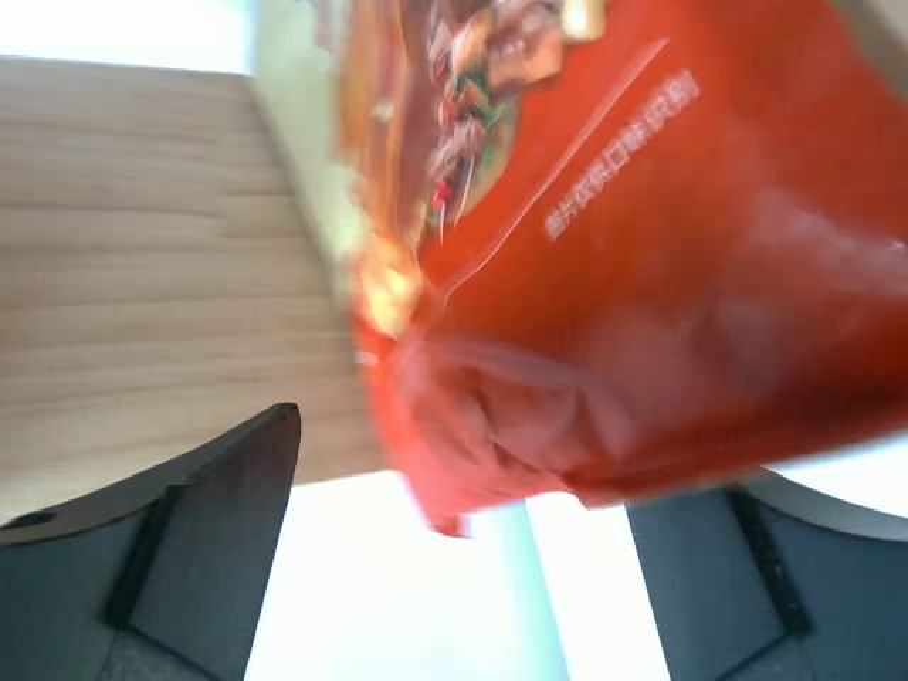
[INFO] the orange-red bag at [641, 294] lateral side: right
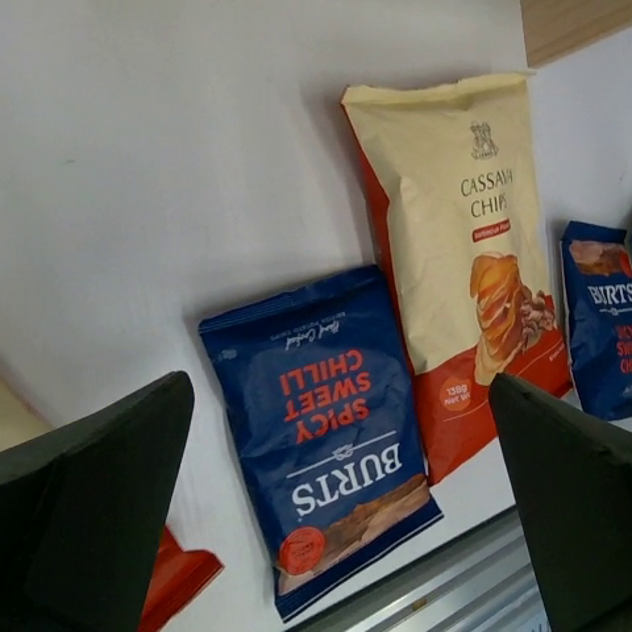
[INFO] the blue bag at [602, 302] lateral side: right
